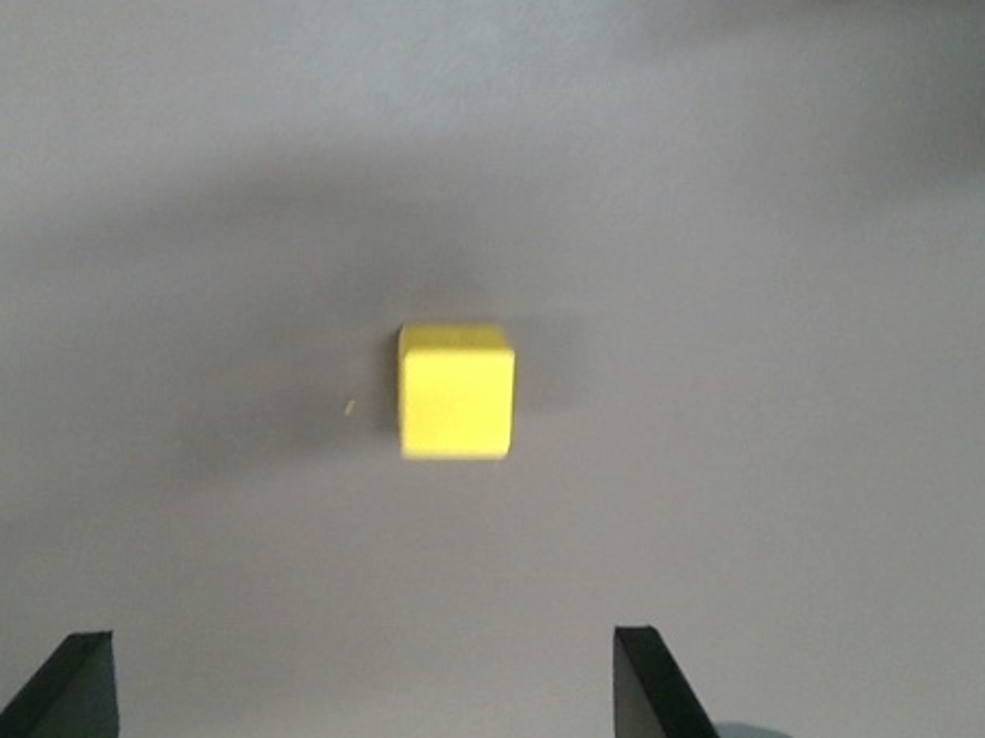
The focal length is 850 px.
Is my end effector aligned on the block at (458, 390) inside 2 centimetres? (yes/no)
no
